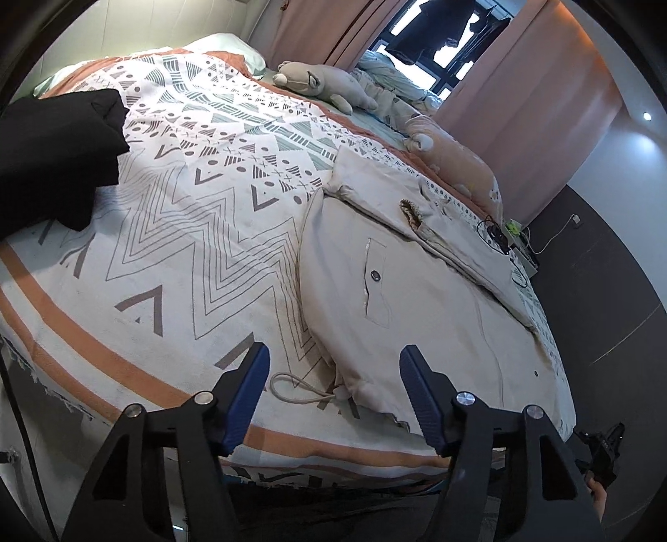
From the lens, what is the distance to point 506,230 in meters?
1.462

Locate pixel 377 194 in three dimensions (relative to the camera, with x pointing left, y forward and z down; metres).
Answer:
(-0.089, 0.476, -0.172)

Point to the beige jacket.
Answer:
(425, 299)

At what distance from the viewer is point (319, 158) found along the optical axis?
48.2 cm

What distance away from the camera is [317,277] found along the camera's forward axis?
0.230 metres

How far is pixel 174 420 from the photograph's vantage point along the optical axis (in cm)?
6.0

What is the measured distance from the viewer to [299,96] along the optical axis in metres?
0.883

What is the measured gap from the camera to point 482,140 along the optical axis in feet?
4.143

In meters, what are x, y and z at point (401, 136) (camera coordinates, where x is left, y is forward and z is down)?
(-0.406, 1.285, -0.855)

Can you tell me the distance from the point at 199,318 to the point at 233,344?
3.1 centimetres

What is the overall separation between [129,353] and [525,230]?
2.116 meters

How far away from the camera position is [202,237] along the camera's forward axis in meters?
0.205

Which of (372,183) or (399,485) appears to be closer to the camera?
(399,485)

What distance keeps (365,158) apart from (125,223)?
58.3cm

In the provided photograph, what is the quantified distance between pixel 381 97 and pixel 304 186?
1.408 metres

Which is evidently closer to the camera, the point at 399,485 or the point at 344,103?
the point at 399,485

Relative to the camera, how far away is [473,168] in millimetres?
1007

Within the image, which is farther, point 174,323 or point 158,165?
point 158,165

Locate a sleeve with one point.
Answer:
(433, 226)
